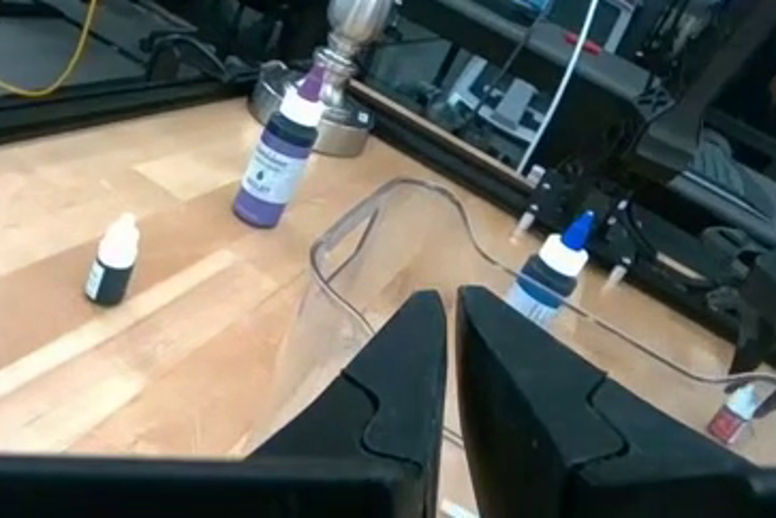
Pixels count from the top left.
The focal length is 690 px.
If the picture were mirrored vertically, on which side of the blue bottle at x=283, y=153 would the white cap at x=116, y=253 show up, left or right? left
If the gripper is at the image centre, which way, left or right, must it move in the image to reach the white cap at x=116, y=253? left
